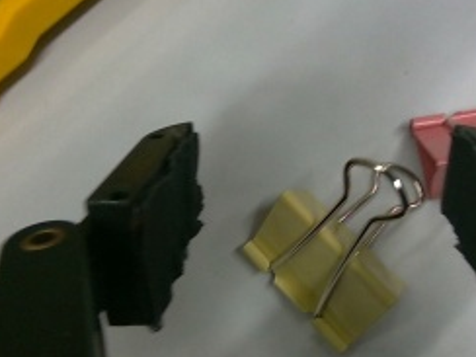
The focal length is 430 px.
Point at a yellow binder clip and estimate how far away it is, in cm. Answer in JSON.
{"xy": [336, 281], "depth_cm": 11.4}
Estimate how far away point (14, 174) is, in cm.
15.5
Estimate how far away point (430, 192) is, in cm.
13.0
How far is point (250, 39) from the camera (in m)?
0.163
